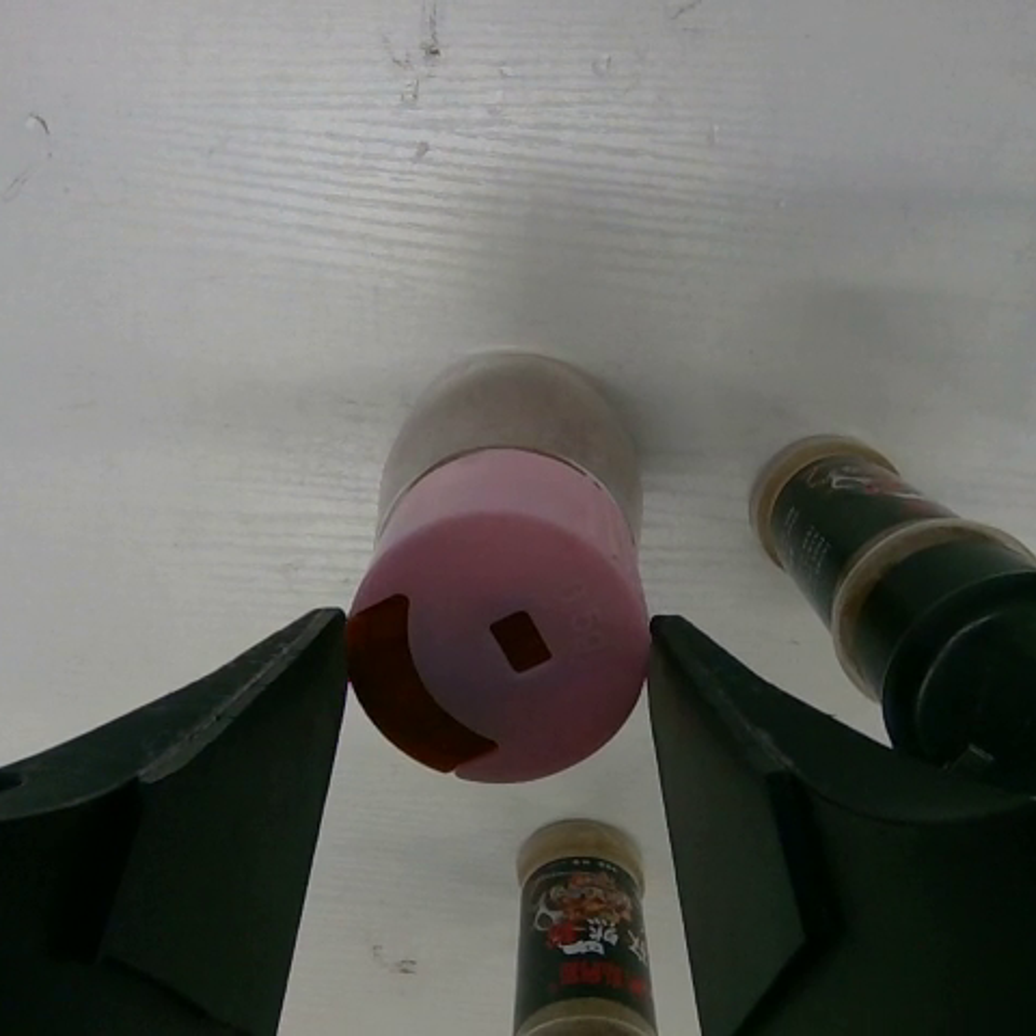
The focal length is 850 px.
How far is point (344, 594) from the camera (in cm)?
23.8
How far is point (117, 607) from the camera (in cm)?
24.0
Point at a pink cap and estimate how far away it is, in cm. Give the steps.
Location: (506, 626)
Edges: (498, 450), (498, 780)
Size in the image = 780 - 450 = 330 px
Physical size ≈ 5.2 cm
Depth = focal length * physical size / size in the image = 850 * 5.2 / 330 = 13.4 cm
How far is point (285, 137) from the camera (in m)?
0.199
